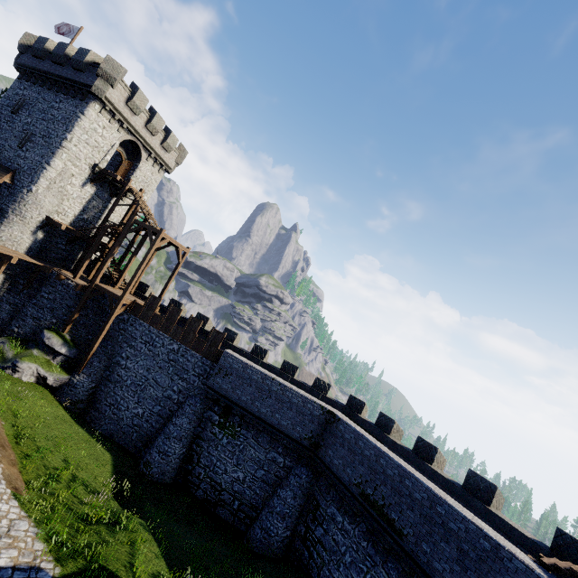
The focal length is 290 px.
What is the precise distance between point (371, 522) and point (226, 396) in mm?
10511

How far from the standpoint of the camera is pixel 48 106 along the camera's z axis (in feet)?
79.7

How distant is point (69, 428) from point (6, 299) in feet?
40.0

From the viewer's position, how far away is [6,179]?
22.5 metres

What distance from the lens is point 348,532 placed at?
562 inches

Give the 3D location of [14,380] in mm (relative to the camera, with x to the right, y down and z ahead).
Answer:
(-17472, 5843, 18422)

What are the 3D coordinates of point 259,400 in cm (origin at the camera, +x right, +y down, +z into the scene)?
(-190, 722, 1872)

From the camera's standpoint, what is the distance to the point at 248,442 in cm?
1870

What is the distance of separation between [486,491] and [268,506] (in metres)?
11.4

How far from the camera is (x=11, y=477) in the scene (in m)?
11.4

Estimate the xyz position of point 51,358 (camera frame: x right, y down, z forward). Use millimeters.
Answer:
(-17099, 4964, 20766)

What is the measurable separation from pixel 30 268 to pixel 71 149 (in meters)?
10.2

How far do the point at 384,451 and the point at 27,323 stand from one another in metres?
26.0

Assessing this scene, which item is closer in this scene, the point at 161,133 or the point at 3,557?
the point at 3,557

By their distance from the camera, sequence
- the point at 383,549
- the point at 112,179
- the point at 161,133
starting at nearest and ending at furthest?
the point at 383,549
the point at 112,179
the point at 161,133

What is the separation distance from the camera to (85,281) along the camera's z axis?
24.9m

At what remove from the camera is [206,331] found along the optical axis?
24688mm

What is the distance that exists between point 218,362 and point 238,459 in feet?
20.6

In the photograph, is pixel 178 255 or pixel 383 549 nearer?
pixel 383 549

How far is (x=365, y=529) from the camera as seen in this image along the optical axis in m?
13.7

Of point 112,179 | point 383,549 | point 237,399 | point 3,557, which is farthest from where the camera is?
point 112,179

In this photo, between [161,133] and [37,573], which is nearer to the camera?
[37,573]

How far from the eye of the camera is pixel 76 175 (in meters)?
24.6
